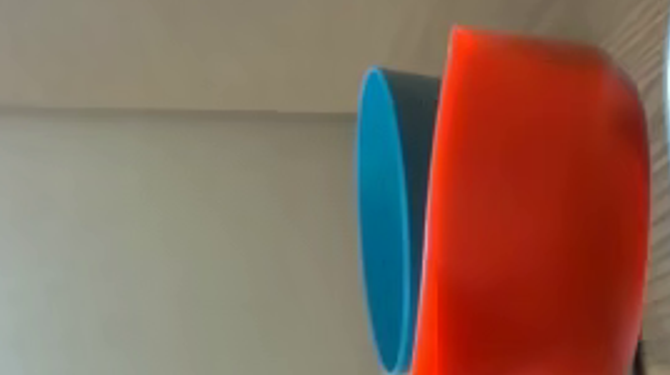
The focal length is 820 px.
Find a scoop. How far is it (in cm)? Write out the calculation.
Pixel: (528, 316)
Edges: (418, 319), (637, 343)
Size in pixels = √((637 − 418)² + (343 − 319)²) = 220 px
True size ≈ 2.7 cm
Distance from the camera = focal length × true size / size in pixels = 820 × 2.7 / 220 = 10.1 cm
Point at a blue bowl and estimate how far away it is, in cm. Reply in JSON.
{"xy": [396, 93], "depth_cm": 38.4}
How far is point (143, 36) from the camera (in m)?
0.888
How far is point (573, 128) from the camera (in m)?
0.095
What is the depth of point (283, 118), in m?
1.210
